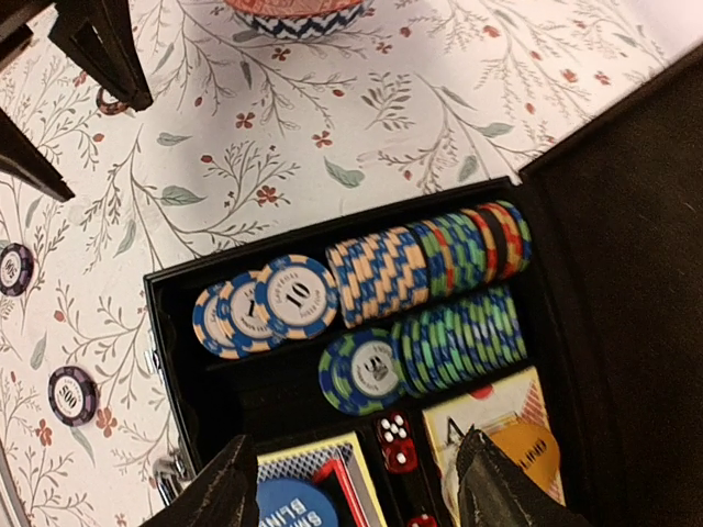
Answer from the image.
Which lies at a shorter distance from the camera: the spot at 436,338 or the spot at 77,114?
=> The spot at 436,338.
The spot at 443,334 is how far from the camera?
=> 0.163 metres.
Estimate depth: the spot at 98,397.
=> 0.188 metres.
So how far away from us is the spot at 246,194 in this picture?
=> 0.218 metres.
Quick one: depth of the spot at 230,180?
=> 0.219 metres.
how far away is the spot at 491,115 from the camera in this shot
=> 0.234 metres.
What is the Euclidean distance between the spot at 98,397 and the spot at 436,338?
=> 0.207 metres.
